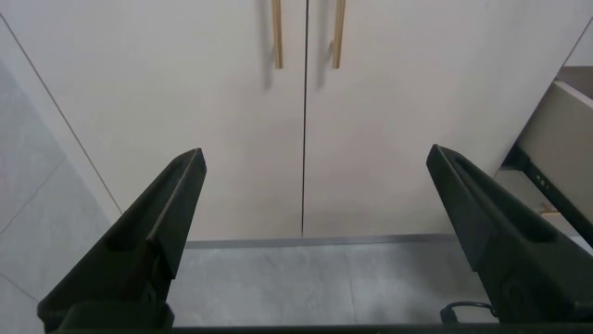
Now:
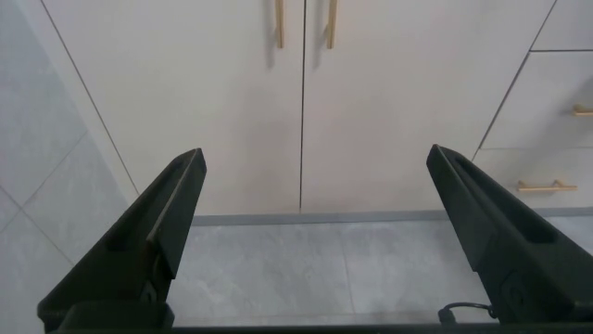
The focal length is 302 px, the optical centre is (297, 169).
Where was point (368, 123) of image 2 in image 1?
[377, 146]
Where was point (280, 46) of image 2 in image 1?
[278, 67]
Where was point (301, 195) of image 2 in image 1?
[303, 219]
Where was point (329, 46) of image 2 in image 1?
[335, 66]
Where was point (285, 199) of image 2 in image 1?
[286, 223]
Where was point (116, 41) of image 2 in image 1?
[91, 61]
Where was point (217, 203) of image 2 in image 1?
[212, 225]
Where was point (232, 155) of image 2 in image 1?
[226, 180]
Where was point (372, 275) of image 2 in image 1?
[380, 304]
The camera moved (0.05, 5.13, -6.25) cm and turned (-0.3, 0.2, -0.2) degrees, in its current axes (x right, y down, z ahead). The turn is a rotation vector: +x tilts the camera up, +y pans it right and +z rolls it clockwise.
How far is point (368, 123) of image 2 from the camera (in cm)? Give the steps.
In image 1: (377, 146)
Lens distortion: small
With the camera's turn undone = (377, 146) rotated by (0.3, -0.2, 0.2) degrees = (376, 145)
Shift in y = 145 − 123 = 22 px
Pixels from centre = 145 − 169 = -24 px
Depth = (focal length × move down − pixels from centre × move ahead) / shift = (302 × 5.13 − (-24) × (-6.25)) / 22 = (1549.26 − 150) / 22 = 1399.26 / 22 = 63.6 cm
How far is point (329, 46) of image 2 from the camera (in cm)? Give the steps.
In image 1: (335, 66)
Lens distortion: small
With the camera's turn undone = (335, 66) rotated by (0.3, -0.2, 0.2) degrees = (334, 64)
Shift in y = 64 − 46 = 18 px
Pixels from centre = 64 − 169 = -105 px
Depth = (focal length × move down − pixels from centre × move ahead) / shift = (302 × 5.13 − (-105) × (-6.25)) / 18 = (1549.26 − 656.25) / 18 = 893.01 / 18 = 49.6 cm
